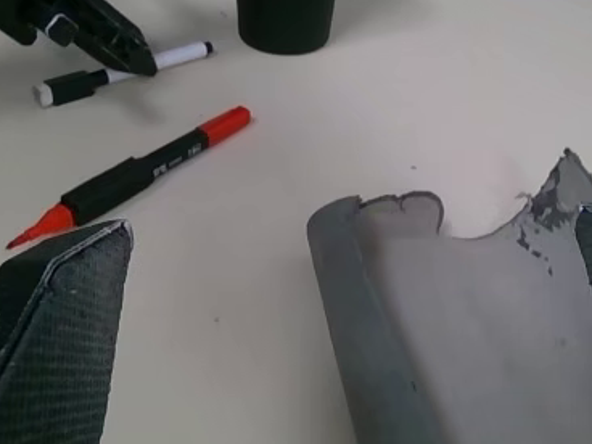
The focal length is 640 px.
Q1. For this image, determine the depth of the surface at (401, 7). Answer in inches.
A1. 18.3 inches.

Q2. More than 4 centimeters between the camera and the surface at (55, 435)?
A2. Yep.

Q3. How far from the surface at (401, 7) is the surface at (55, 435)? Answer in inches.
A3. 17.6 inches.

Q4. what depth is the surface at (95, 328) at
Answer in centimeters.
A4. 8.4 centimeters.

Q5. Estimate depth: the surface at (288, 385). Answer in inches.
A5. 8.5 inches.

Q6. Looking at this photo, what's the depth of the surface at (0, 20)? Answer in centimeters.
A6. 30.4 centimeters.

